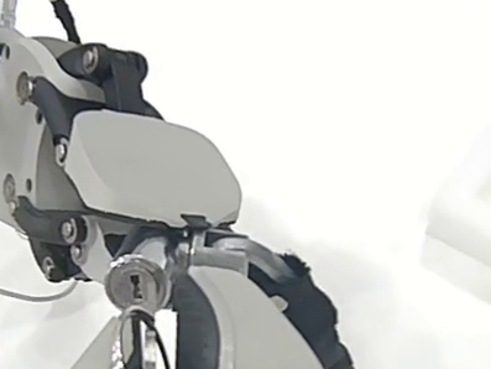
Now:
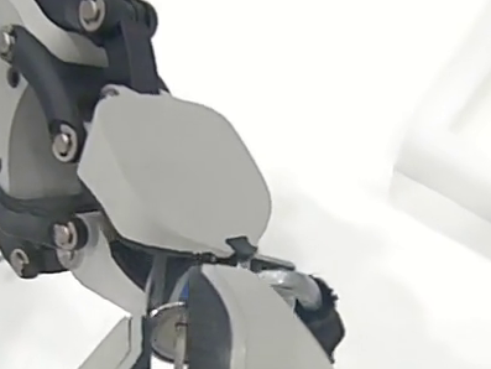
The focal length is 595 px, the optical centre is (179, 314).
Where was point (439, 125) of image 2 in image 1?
[467, 191]
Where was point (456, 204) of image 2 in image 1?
[488, 267]
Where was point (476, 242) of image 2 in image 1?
out of view
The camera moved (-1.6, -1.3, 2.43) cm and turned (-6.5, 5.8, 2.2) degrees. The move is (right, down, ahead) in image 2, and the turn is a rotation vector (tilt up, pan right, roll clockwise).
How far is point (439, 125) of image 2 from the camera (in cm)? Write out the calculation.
Match in image 1: (467, 191)
Lens distortion: too large to triangulate
Depth ≈ 36.2 cm
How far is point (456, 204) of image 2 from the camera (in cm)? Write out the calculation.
Match in image 1: (488, 267)
Lens distortion: too large to triangulate
Depth ≈ 39.1 cm
